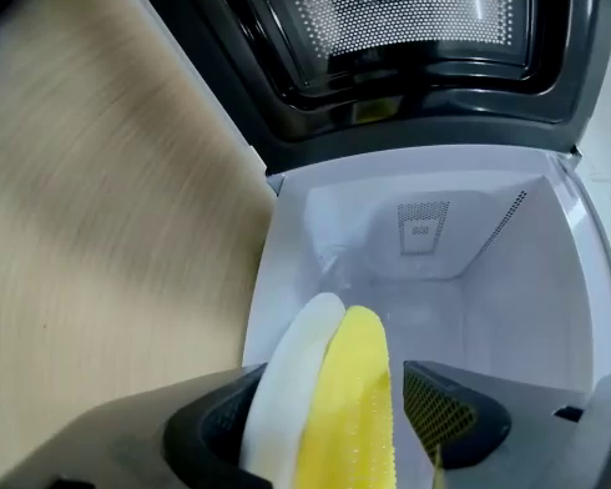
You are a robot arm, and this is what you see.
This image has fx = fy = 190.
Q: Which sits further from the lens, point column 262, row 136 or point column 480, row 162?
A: point column 262, row 136
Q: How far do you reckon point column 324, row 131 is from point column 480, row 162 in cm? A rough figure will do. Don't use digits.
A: ten centimetres
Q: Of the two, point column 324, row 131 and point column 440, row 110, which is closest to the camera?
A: point column 440, row 110
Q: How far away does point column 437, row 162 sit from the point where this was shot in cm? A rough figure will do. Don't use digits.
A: ten centimetres
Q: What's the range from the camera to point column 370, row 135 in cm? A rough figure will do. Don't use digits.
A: ten centimetres
